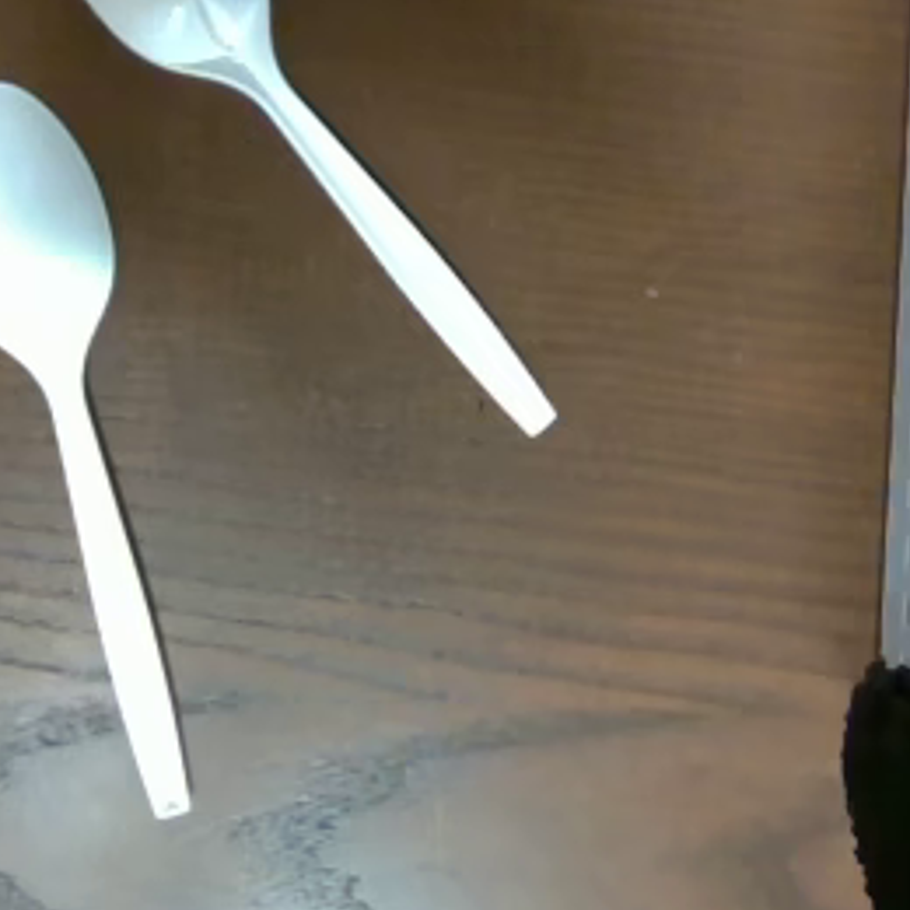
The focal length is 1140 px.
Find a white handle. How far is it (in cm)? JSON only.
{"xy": [103, 540], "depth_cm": 25.6}
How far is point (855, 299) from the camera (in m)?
0.270
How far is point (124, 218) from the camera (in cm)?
25.5
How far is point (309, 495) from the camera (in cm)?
26.0
